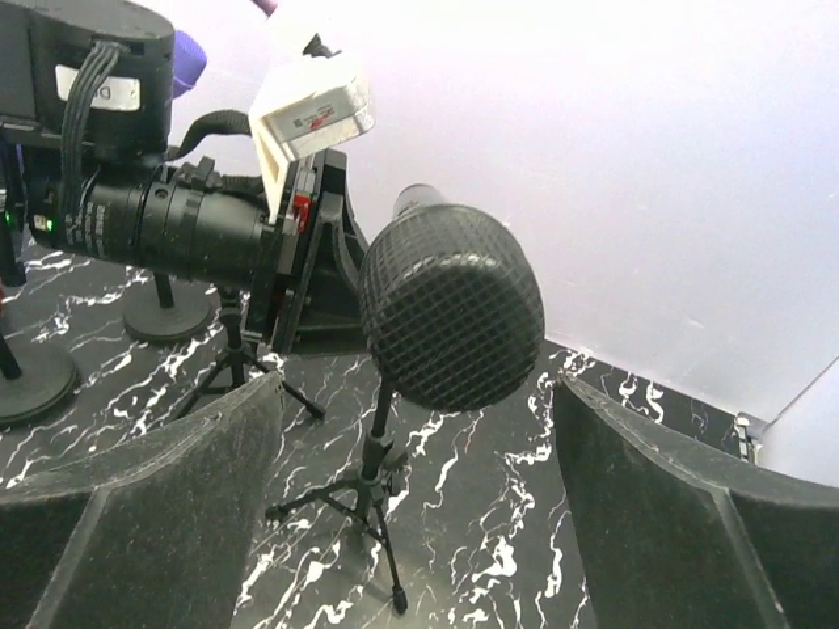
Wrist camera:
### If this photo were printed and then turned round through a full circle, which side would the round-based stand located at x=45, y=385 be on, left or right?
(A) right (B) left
B

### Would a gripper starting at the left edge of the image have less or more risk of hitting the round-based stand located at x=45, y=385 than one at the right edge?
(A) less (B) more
B

